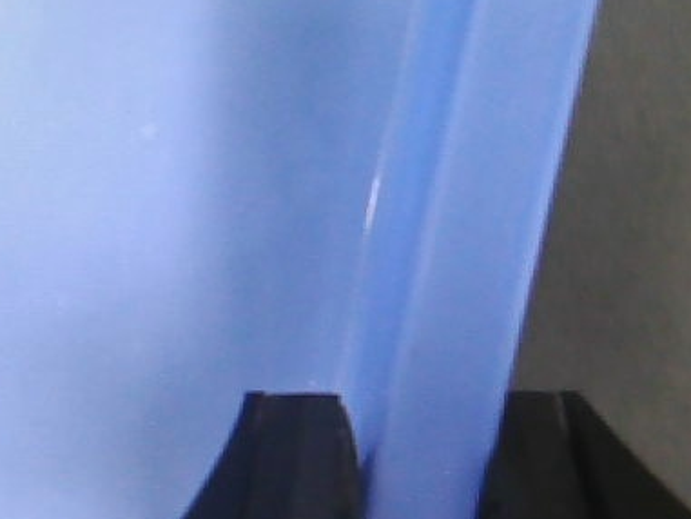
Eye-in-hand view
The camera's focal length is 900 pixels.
Check whether the distance from the camera to the surface at [668, 11] is below 40cm. Answer yes or no. -> Yes.
Please verify whether the lens is less than 40cm from the surface at [194, 418]. Answer yes or no. -> Yes.
How far does the surface at [323, 189] lie from the point of view of this shot, in centimeters? Number only. -> 17.8
I'm checking: the surface at [486, 510] further than 20cm from the camera? Answer yes or no. -> No.
Out of the surface at [535, 73] and the surface at [358, 271], which one is the farther away? -> surface at [358, 271]
How far away from the viewer does the surface at [243, 28] sit, in centimeters? Number only. -> 17.3
What is the distance between the surface at [486, 510] and the surface at [194, 418], measured point to point, in centimeters? Number only. -> 9.9
